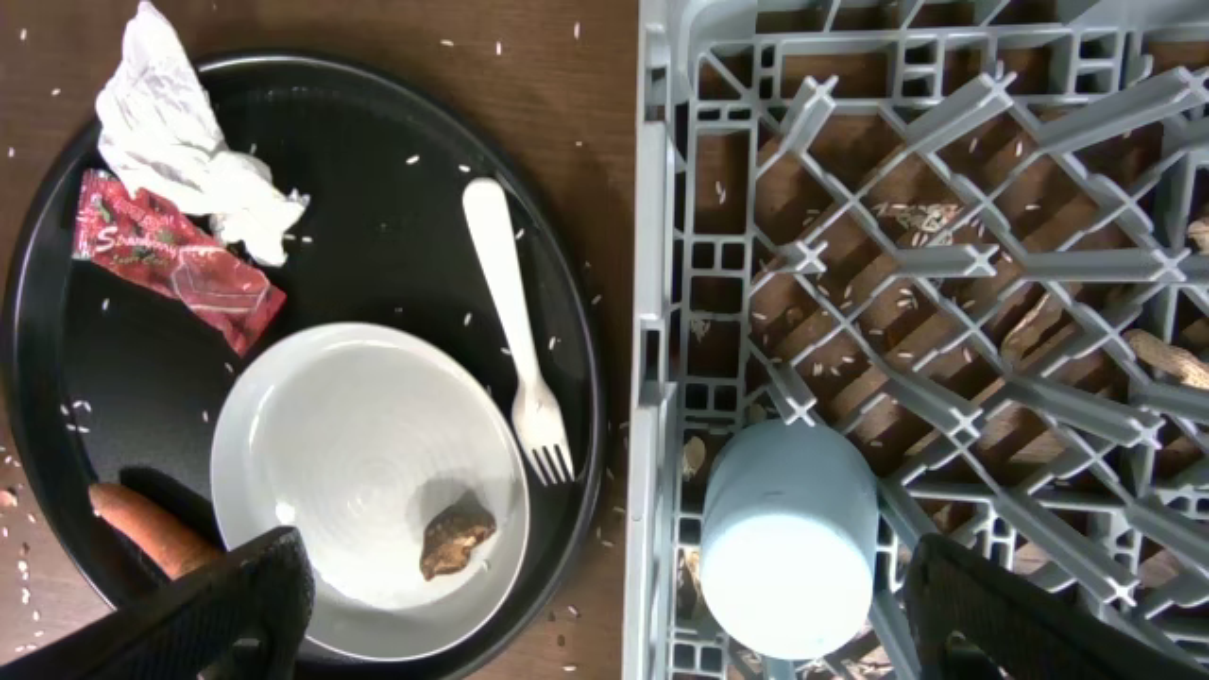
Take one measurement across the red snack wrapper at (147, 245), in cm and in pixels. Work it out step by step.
Real size ≈ 12.7 cm
Edges: (80, 205), (270, 317)
Apparent size = √((270 - 80)² + (317 - 205)²) = 221 px
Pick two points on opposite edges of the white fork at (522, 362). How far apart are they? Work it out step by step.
Real size ≈ 15.8 cm
Edges: (477, 181), (552, 481)
Apparent size = √((552 - 477)² + (481 - 181)²) = 309 px
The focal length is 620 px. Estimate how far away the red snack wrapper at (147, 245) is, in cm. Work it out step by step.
Depth = focal length · real size / apparent size = 620 · 12.7 / 221 = 35.6 cm
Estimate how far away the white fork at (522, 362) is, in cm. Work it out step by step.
Depth = focal length · real size / apparent size = 620 · 15.8 / 309 = 31.7 cm
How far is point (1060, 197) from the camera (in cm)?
26.9
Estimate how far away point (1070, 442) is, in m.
0.269
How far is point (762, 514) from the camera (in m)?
0.208
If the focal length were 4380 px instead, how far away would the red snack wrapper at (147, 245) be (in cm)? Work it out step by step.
Depth = focal length · real size / apparent size = 4380 · 12.7 / 221 = 251.7 cm
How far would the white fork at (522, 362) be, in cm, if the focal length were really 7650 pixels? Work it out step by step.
Depth = focal length · real size / apparent size = 7650 · 15.8 / 309 = 391.2 cm
